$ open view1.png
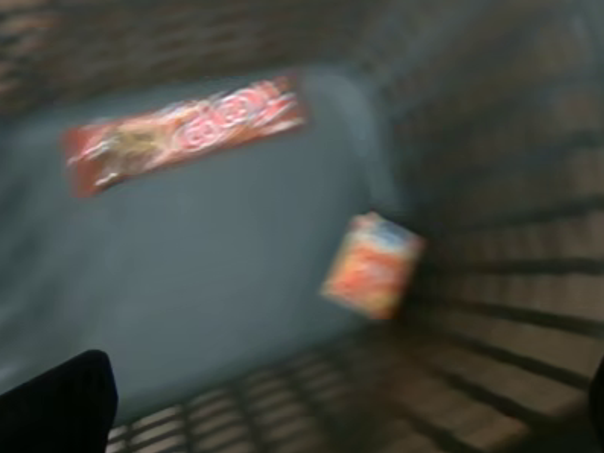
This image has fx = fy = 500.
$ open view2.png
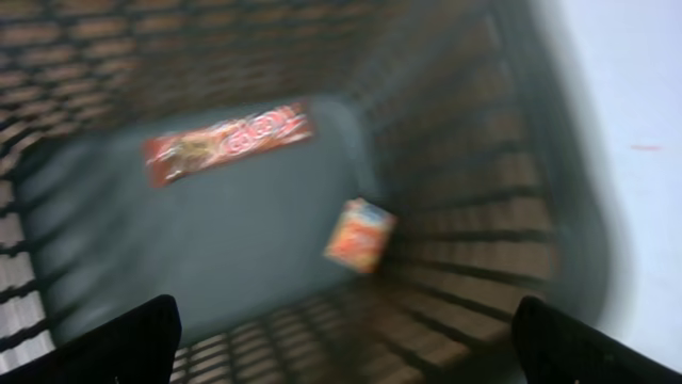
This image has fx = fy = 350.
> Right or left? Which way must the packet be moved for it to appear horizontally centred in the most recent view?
right
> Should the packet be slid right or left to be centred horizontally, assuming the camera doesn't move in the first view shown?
right
